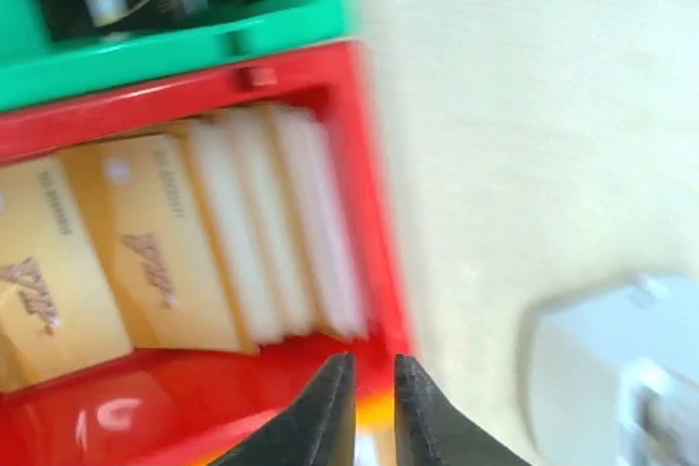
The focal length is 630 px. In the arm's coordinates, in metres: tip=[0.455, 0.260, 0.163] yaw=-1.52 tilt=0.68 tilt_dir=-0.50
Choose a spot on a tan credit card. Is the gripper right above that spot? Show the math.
Tan credit card: pixel (3, 236)
Going straight down, the gripper lands at: (274, 265)
Offset right in the image: about -0.095 m
Offset up in the image: about 0.011 m
Image right, in the arm's axes = (cos(yaw), sin(yaw)) = (cos(-1.52), sin(-1.52)) = (0.051, -0.999)
Image up, in the arm's axes = (-sin(yaw), cos(yaw)) = (0.999, 0.051)
Move = offset right * image right + offset up * image up = -0.095 * (0.051, -0.999) + 0.011 * (0.999, 0.051) = (0.006, 0.095) m
Goal = tip + move = (0.455, 0.260) + (0.006, 0.095) = (0.461, 0.355) m
Length of the move = sqrt(0.006^2 + 0.095^2) = 0.095 m
Lined up (within 0.02 m)? 0.095 >= 0.02, so no
